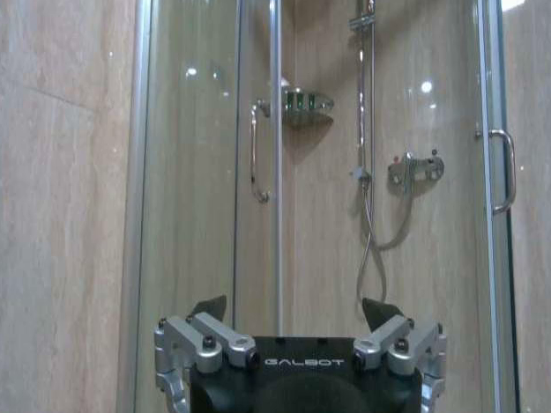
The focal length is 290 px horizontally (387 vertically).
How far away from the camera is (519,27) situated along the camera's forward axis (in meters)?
1.017

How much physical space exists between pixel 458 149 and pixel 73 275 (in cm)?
129.2

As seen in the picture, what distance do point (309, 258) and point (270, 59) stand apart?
909mm

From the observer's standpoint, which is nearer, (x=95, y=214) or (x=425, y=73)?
(x=95, y=214)

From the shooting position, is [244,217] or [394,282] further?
[394,282]

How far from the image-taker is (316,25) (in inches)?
59.24

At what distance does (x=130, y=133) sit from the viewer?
82.1cm

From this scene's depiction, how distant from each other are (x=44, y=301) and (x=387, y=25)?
1436 mm

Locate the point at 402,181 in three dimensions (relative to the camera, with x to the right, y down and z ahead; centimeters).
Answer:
(52.5, -7.7, 117.1)

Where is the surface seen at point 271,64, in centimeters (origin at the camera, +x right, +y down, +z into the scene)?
(-0.7, -22.1, 59.8)

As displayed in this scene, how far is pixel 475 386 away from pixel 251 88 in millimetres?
980

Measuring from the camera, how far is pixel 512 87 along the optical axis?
1012 millimetres

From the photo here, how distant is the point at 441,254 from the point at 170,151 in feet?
3.326

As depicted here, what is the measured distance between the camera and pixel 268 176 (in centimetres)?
58.7

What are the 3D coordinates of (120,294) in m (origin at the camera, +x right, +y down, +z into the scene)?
(-0.419, 0.179, 0.779)

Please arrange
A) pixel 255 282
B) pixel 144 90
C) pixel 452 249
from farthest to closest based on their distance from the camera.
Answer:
1. pixel 452 249
2. pixel 144 90
3. pixel 255 282

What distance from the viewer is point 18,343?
0.612 meters

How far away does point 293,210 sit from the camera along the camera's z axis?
1459mm

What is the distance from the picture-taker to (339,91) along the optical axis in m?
1.391

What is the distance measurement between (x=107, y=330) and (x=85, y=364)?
0.072 metres

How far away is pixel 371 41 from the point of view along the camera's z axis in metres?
1.312

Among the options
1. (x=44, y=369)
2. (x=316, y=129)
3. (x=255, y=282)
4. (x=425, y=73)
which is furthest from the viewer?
(x=316, y=129)
